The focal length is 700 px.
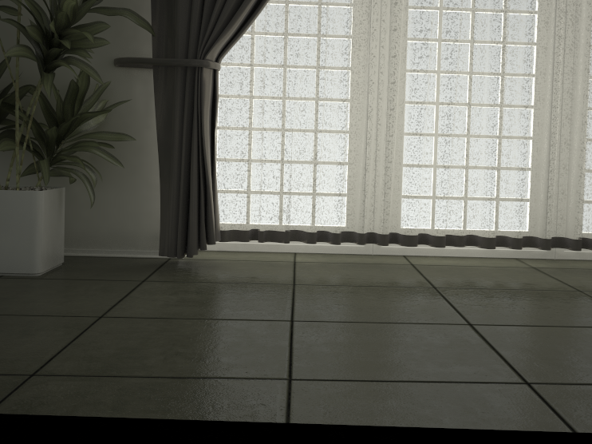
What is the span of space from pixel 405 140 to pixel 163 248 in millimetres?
1273

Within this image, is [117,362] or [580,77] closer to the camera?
[117,362]

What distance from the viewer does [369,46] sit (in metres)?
3.42

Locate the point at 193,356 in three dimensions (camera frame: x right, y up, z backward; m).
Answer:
(-0.27, -0.36, -1.91)

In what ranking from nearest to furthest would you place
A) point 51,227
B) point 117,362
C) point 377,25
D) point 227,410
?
point 227,410 < point 117,362 < point 51,227 < point 377,25

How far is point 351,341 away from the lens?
6.86ft

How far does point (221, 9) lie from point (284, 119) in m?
0.61

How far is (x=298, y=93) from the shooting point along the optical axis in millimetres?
3451

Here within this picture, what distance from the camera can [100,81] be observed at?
119 inches

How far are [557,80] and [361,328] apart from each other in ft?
6.10

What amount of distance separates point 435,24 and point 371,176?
2.70ft

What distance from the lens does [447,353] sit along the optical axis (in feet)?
6.51

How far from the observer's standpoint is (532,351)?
2017 mm

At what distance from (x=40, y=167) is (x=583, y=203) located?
253 centimetres

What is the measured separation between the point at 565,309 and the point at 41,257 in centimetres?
210

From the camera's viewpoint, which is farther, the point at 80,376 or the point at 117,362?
the point at 117,362

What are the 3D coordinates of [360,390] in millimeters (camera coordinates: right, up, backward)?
(151, -394, -1668)

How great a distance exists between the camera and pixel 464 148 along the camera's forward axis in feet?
11.3

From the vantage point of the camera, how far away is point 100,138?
127 inches

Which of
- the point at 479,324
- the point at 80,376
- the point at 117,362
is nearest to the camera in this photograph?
the point at 80,376

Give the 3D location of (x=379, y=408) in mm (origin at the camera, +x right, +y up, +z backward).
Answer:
(183, -406, -1557)

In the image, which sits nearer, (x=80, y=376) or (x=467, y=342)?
(x=80, y=376)

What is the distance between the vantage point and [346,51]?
3351mm
